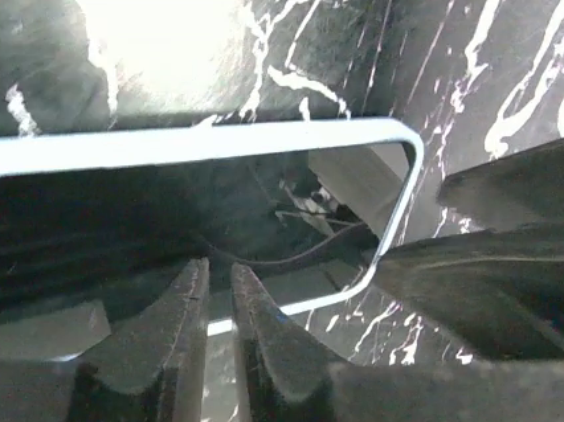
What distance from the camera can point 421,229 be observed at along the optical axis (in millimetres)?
233

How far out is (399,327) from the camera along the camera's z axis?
27.6cm

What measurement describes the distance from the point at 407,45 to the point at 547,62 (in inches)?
2.88

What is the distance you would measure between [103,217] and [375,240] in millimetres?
108

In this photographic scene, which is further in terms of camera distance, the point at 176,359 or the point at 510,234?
the point at 510,234

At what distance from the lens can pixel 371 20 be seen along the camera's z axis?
0.15m

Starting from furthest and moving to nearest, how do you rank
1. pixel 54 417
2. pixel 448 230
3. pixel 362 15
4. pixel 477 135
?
pixel 448 230 > pixel 477 135 > pixel 362 15 > pixel 54 417

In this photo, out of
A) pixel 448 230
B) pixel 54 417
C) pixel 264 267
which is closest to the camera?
pixel 54 417

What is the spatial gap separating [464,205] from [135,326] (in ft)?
0.45

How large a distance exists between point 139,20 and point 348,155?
81 millimetres

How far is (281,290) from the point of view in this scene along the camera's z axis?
197 mm

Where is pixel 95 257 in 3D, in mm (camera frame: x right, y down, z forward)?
(-55, 14, 148)

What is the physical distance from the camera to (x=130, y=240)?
15.1 centimetres

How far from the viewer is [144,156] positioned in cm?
13.4

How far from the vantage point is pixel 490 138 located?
0.22 m

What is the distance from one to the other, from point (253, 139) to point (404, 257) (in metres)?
0.06

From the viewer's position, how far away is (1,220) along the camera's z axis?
0.13 meters

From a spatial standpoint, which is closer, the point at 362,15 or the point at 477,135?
the point at 362,15

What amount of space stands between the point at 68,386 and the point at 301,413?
2.0 centimetres

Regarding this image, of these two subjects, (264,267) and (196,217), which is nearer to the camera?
(196,217)

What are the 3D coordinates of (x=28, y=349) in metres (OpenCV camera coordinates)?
(-0.077, 0.042, 0.149)

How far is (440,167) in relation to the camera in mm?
213

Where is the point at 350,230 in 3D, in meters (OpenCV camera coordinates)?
(0.025, 0.007, 0.197)
